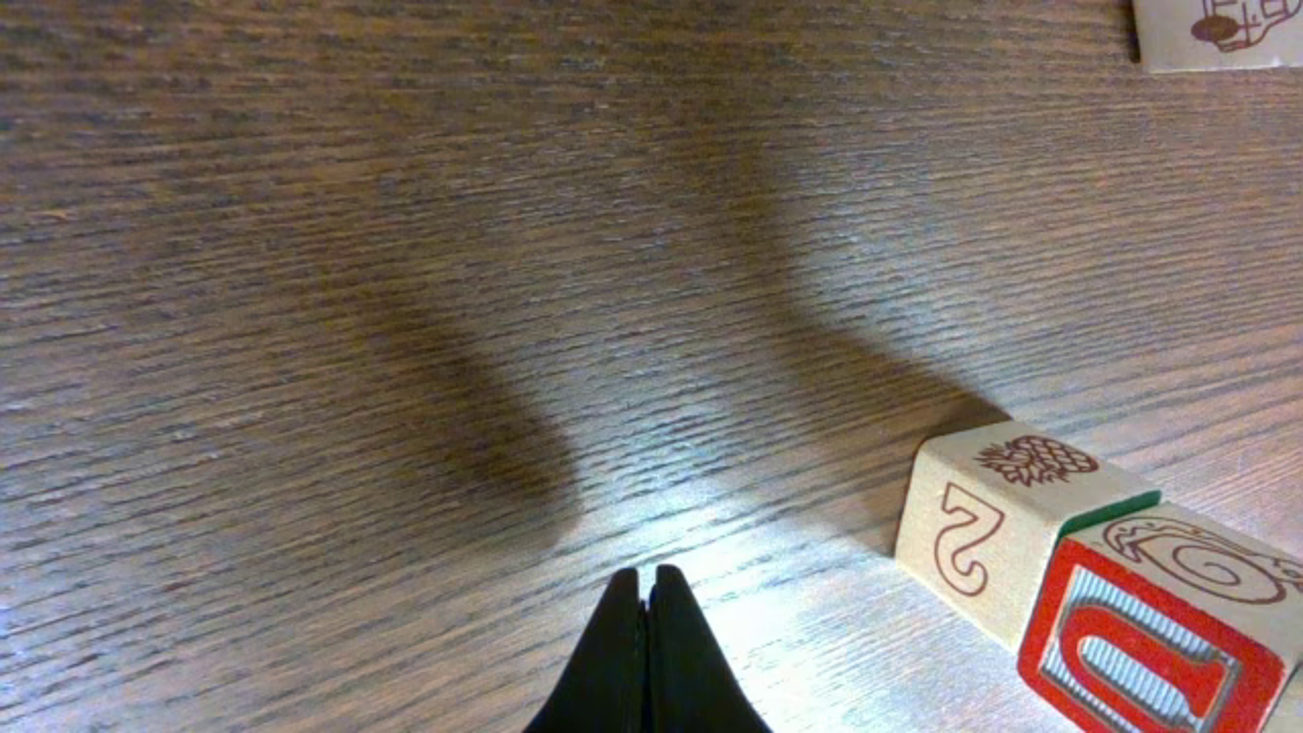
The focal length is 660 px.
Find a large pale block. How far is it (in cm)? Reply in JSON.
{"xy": [1010, 489], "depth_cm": 11.7}
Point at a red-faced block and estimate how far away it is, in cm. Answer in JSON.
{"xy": [1161, 650], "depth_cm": 9.4}
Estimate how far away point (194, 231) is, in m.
0.07
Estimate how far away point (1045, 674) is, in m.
0.11
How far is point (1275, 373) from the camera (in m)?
0.19
